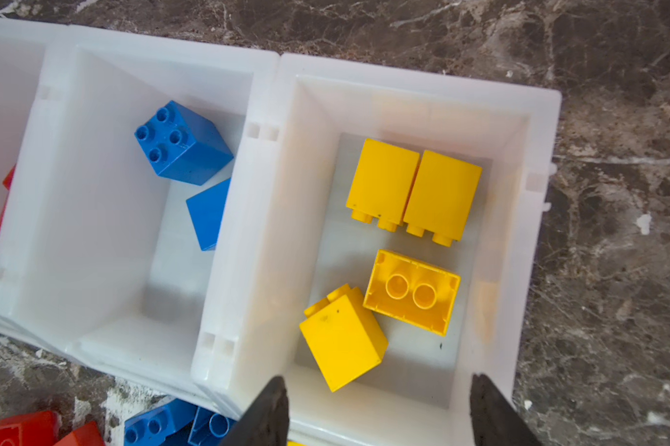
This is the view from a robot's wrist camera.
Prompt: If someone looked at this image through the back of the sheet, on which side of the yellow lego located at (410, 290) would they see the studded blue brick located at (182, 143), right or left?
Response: Right

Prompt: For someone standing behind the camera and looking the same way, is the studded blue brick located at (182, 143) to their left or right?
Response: Left

